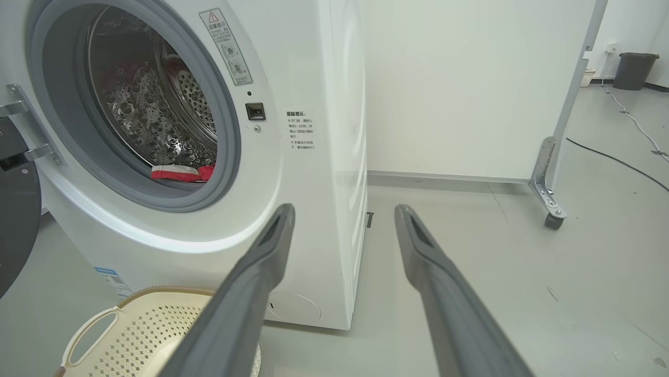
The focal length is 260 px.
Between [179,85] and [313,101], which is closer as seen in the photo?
[313,101]

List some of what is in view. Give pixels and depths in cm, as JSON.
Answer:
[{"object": "warning sticker", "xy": [226, 46], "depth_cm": 27.0}]

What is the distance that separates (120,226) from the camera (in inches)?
17.77

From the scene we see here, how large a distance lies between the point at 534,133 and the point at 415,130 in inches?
13.40

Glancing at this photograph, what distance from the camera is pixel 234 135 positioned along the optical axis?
32.3cm

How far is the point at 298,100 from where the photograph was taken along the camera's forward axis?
27.0cm

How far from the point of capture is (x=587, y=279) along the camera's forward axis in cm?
57.8

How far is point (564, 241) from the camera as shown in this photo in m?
0.682

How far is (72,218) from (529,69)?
42.34 inches

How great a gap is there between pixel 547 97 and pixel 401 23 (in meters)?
0.447

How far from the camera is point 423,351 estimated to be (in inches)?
18.83

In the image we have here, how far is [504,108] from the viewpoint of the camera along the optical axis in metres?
0.721

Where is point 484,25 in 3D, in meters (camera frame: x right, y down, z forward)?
(0.383, -0.398, 0.626)

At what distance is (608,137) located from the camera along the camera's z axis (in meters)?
1.205

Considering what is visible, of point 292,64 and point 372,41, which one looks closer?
point 292,64

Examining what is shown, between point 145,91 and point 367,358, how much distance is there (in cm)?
75.1

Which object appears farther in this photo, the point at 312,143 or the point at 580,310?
the point at 580,310

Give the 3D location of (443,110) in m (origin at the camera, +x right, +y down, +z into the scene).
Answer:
(0.336, -0.225, 0.763)
